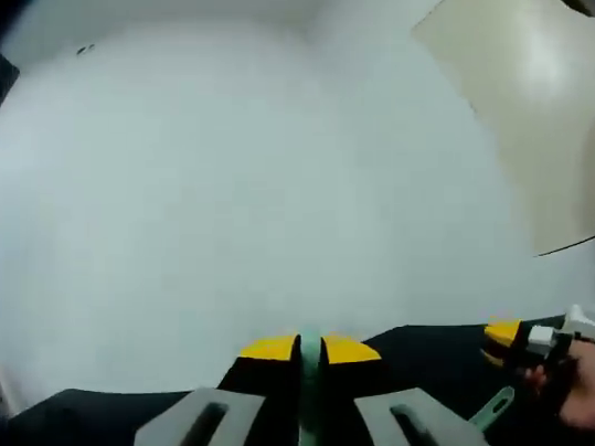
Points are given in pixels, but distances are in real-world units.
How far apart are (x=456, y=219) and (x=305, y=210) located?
46.0 cm

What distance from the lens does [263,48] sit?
35.43 inches

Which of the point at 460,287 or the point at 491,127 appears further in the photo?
the point at 460,287

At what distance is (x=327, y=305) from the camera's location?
2.249 ft

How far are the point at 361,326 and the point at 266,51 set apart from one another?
124.5 centimetres

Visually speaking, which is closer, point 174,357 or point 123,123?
point 174,357

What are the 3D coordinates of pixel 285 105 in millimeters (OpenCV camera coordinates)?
(-53, -465, 843)

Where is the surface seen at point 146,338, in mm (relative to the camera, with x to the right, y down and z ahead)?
(-414, 306, 476)

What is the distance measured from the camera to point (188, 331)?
1.731 ft

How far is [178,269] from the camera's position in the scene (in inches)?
22.22

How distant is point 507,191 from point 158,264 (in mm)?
896

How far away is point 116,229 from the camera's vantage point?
0.518 m

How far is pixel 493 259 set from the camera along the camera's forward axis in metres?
0.417

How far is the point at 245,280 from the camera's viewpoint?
624 millimetres

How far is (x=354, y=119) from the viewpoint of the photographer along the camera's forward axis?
0.857 meters

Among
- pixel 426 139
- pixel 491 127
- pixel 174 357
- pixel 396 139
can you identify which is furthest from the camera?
pixel 396 139

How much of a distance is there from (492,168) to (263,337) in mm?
745

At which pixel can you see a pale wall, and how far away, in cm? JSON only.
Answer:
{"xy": [225, 177], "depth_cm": 68.3}
